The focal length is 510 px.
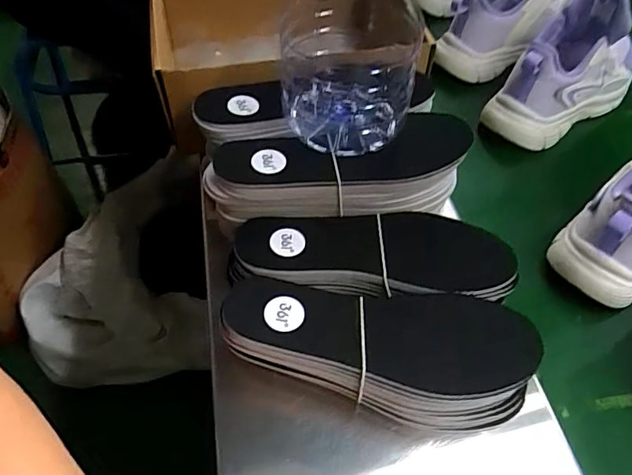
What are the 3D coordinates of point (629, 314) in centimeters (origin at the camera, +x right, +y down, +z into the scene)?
(27.3, 6.8, 44.2)

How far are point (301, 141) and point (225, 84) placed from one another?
9.9 centimetres

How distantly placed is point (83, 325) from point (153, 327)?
18.0 cm

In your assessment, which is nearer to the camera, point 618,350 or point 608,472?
point 608,472

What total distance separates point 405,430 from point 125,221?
95.7 cm

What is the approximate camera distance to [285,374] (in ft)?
1.21

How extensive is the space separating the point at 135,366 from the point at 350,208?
804 mm

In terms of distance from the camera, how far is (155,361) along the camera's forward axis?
103.1 cm

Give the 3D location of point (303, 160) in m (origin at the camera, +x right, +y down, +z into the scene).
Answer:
(-0.010, -0.061, 0.402)

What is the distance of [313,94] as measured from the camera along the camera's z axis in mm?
433

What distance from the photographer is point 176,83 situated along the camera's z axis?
0.45 metres

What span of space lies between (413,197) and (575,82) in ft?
0.89

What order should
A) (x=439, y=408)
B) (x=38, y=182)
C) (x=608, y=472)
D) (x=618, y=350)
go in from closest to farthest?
(x=439, y=408)
(x=608, y=472)
(x=618, y=350)
(x=38, y=182)

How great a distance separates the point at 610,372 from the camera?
0.41 metres

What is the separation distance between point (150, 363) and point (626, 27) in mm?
967

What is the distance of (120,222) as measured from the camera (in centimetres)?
116.3

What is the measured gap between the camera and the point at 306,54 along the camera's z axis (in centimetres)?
42.8

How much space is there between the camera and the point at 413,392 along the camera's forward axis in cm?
32.0

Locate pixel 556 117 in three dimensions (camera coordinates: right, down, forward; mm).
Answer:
(264, -131, 555)

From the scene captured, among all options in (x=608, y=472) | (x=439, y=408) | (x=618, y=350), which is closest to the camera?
(x=439, y=408)

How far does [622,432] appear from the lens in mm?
382

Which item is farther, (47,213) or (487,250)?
(47,213)

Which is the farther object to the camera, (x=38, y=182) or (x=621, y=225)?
(x=38, y=182)
